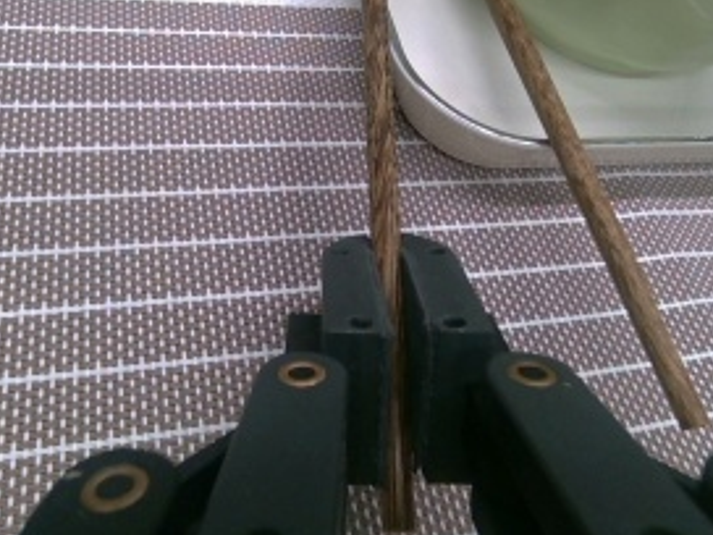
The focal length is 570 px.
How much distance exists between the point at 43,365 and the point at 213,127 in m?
0.065

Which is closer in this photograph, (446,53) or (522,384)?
(522,384)

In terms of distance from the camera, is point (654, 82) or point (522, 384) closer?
point (522, 384)

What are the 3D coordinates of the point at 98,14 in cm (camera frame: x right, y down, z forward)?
(-6.6, -6.5, 13.9)

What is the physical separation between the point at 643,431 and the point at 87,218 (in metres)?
0.117

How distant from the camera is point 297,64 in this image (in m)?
0.147

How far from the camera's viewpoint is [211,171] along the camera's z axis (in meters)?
0.126

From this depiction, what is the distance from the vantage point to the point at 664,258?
14.7cm

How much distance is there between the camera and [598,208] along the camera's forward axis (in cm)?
10.2

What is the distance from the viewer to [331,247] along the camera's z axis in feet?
0.343

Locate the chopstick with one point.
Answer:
(381,200)

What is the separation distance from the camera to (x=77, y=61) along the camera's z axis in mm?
130

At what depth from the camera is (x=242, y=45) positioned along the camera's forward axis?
0.146 metres

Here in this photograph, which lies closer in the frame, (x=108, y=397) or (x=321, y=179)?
(x=108, y=397)

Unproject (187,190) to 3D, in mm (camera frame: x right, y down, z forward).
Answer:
(-37, -17, 122)

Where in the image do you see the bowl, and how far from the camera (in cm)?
(688, 3), 13.4 cm

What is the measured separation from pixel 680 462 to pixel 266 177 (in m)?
0.099

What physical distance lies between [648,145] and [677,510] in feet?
0.358

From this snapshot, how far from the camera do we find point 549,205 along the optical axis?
0.479 ft
